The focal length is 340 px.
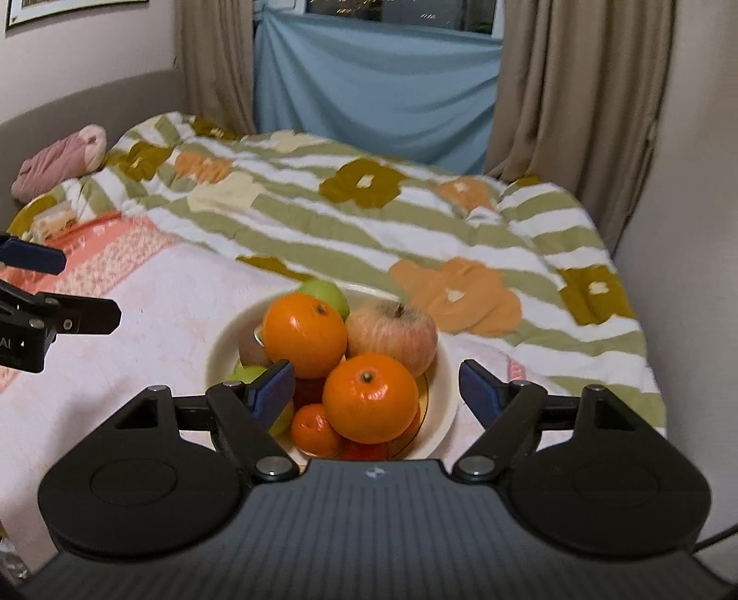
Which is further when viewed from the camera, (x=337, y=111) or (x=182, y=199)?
(x=337, y=111)

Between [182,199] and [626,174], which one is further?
[626,174]

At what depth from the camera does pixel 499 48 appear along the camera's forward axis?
106.0cm

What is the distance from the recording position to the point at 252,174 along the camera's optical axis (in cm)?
101.9

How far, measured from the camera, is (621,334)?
543 millimetres

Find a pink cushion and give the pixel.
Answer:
[60,159]

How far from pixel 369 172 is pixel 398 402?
901 millimetres

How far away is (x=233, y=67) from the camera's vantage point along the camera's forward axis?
1.25m

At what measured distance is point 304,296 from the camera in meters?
0.24

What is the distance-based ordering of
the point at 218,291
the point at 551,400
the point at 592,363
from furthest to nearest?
the point at 592,363 > the point at 218,291 > the point at 551,400

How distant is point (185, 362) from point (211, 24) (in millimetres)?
1665

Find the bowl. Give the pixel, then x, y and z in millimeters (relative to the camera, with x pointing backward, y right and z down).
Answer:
[445, 387], at (-254, 55, 78)

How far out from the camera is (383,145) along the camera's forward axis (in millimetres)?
1454

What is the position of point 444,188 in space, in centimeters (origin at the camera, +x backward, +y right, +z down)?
(-103.3, 21.9, -30.4)

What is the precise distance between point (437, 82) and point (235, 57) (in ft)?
3.01

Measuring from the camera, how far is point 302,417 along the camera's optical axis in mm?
214

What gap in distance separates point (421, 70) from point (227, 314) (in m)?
1.33

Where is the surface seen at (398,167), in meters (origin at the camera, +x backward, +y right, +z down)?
(-1.055, 0.077, -0.376)

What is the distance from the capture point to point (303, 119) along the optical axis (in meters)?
1.50
